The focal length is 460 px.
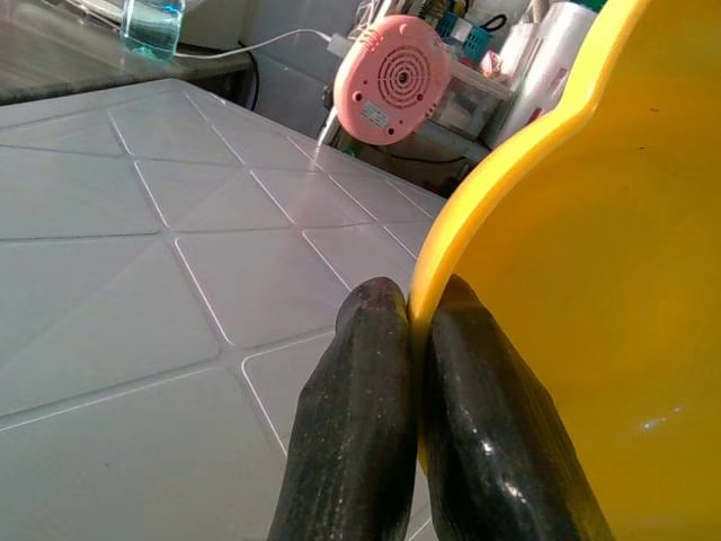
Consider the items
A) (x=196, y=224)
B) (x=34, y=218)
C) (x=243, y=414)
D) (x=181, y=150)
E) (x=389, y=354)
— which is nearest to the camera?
(x=389, y=354)

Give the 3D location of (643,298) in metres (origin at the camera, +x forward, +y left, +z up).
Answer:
(0.136, -0.086, -0.011)

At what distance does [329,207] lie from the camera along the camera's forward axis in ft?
1.434

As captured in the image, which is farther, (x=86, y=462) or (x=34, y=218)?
(x=34, y=218)

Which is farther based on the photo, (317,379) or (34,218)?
(34,218)

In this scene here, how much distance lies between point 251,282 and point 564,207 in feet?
0.660

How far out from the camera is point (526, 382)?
6.4cm

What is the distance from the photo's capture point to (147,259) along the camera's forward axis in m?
0.254

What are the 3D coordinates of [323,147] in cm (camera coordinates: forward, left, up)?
(60.9, 4.6, 15.4)

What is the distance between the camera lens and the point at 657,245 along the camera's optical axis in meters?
0.130

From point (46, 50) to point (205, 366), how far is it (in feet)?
1.502

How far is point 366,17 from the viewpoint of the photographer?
2.323 feet

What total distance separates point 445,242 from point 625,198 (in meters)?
0.076

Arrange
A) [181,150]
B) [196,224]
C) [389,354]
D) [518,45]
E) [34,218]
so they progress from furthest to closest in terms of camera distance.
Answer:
1. [518,45]
2. [181,150]
3. [196,224]
4. [34,218]
5. [389,354]

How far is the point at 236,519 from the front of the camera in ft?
0.507

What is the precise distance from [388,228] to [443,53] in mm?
241

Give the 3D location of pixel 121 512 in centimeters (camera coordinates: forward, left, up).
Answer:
(14.2, 7.4, -7.8)

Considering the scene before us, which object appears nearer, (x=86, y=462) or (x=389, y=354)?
(x=389, y=354)

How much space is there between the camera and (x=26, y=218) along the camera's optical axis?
0.794 ft

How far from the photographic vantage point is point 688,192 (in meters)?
0.124

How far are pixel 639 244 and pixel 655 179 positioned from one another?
1.9 centimetres

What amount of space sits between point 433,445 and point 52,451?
0.466 feet

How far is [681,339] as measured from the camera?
0.139 metres
